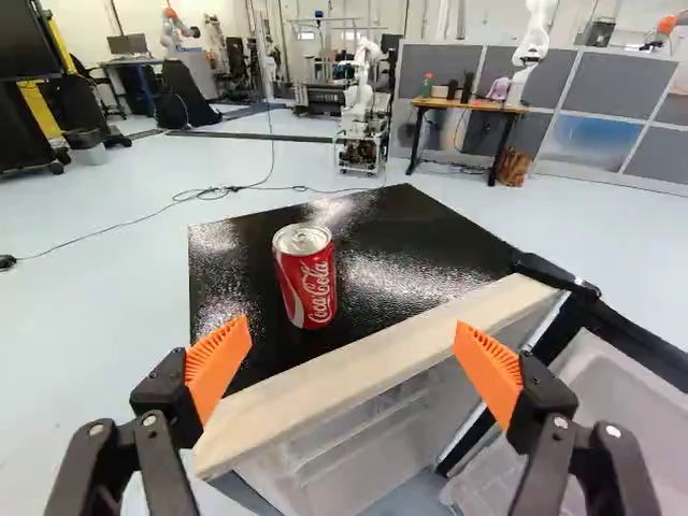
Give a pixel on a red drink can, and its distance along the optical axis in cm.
(306, 278), 23 cm
